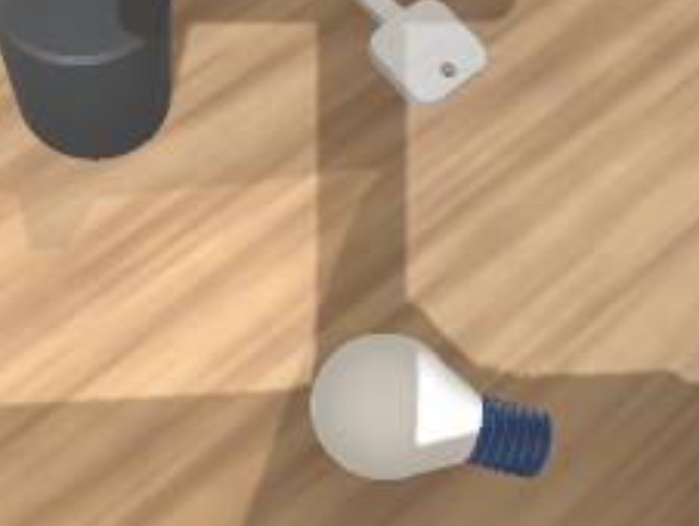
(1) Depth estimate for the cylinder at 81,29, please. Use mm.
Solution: 148mm.
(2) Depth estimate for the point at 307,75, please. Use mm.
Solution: 198mm.
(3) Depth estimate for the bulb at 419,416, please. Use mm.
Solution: 147mm.
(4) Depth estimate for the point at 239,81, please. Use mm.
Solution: 194mm.
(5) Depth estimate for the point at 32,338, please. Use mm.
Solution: 164mm.
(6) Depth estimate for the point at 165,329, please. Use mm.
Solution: 170mm.
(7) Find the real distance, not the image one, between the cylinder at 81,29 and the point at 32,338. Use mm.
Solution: 62mm.
